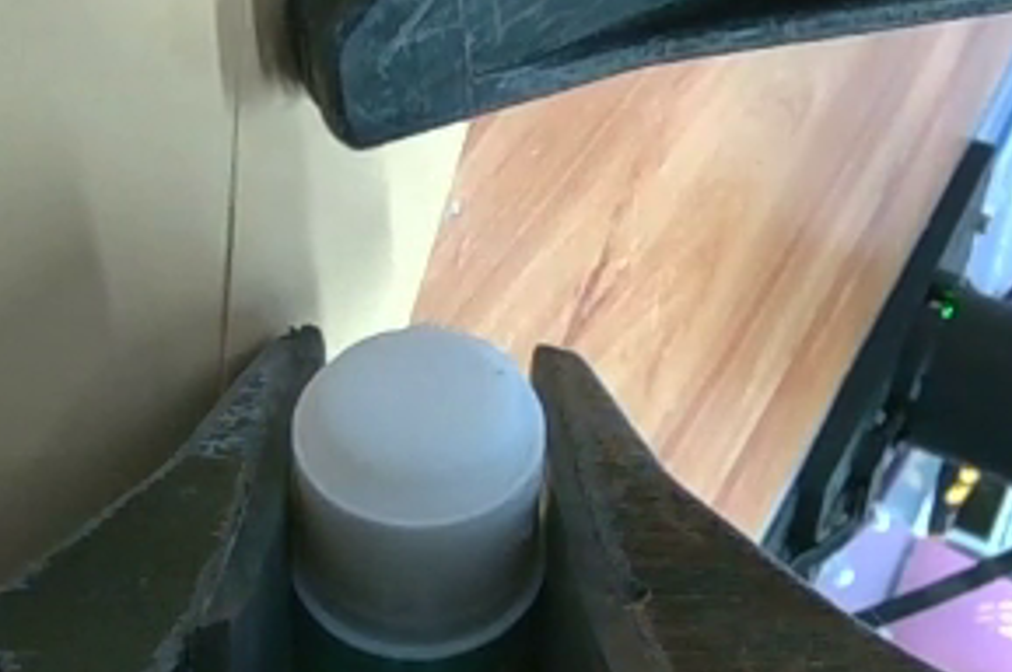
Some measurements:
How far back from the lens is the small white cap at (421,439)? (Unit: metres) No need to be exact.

0.10

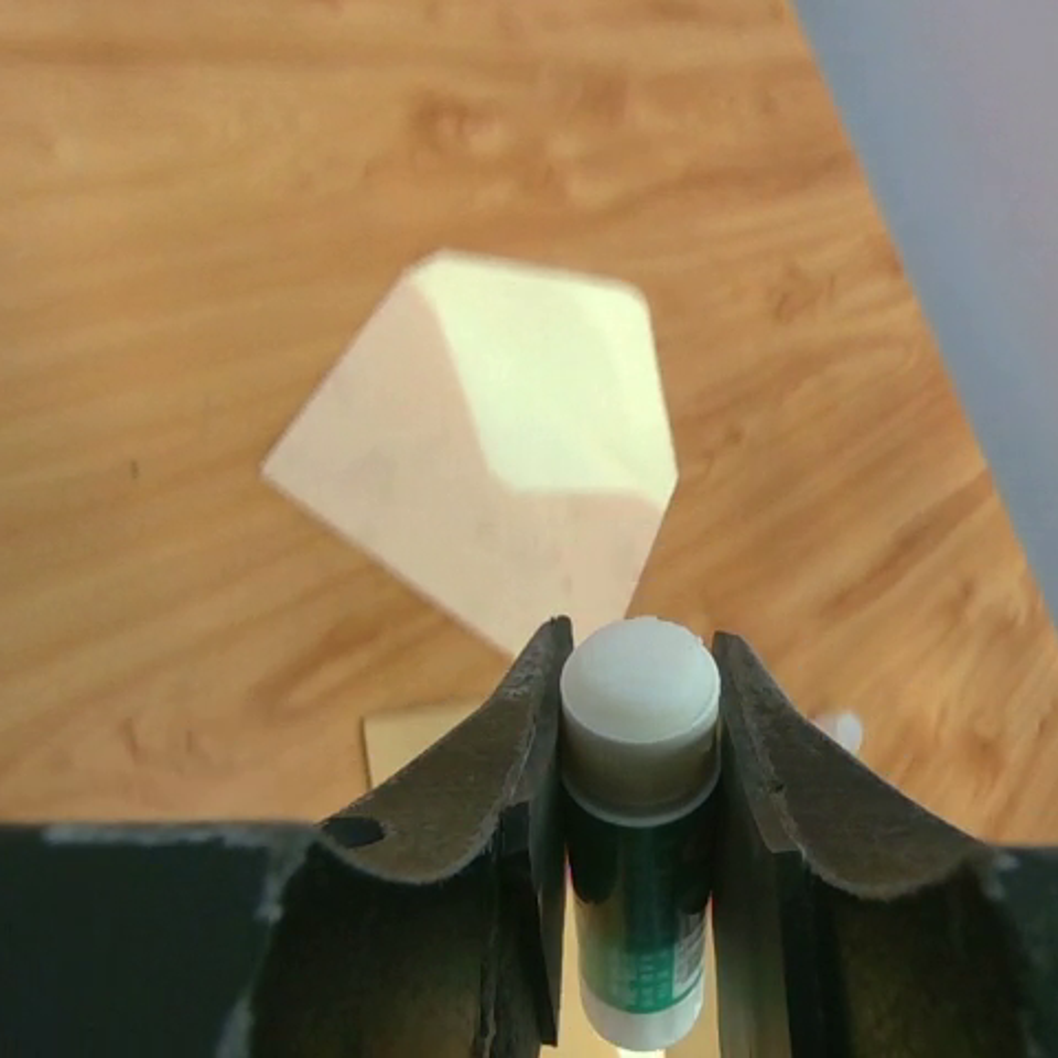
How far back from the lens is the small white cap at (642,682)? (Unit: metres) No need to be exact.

0.11

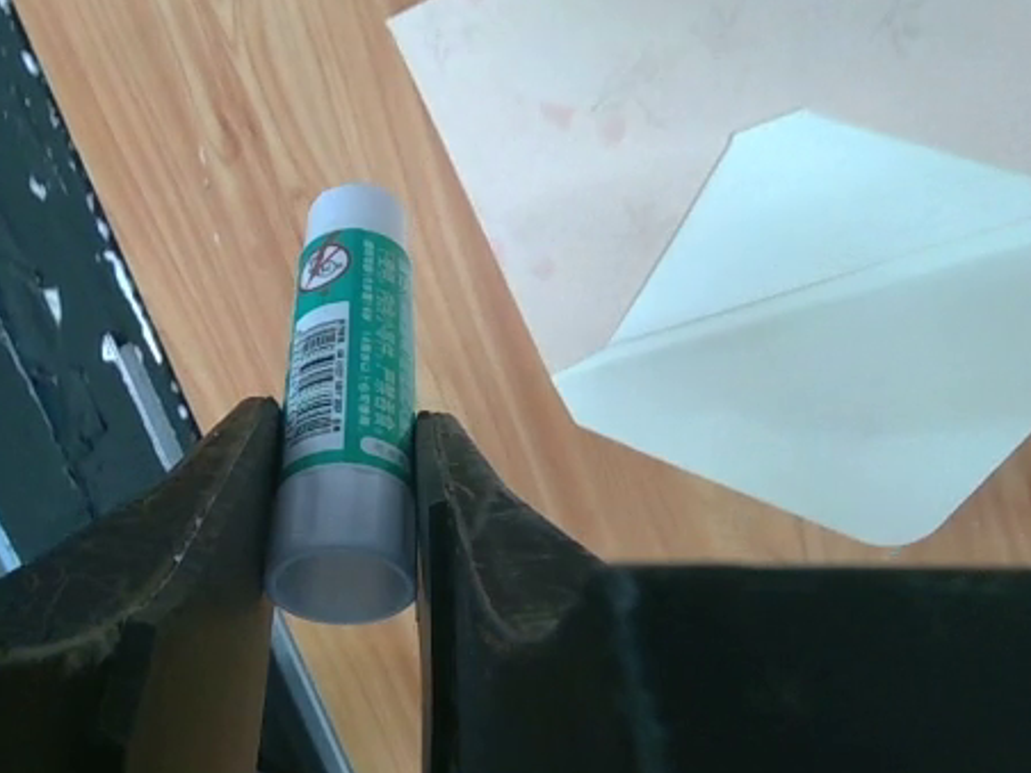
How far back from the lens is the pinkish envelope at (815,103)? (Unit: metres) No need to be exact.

0.24

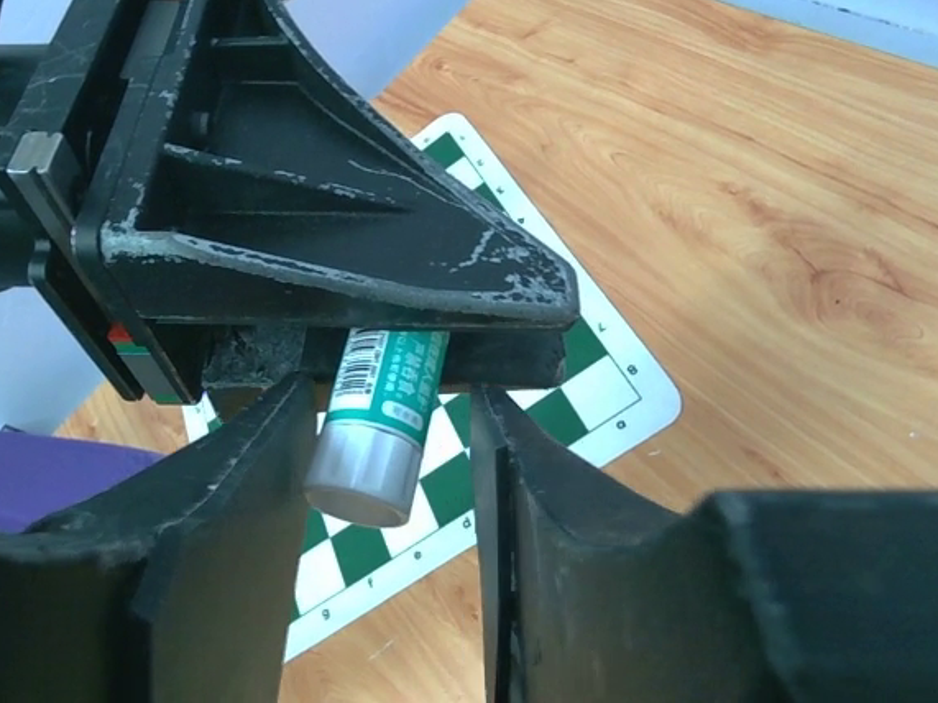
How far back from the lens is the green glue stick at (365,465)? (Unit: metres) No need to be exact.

0.12

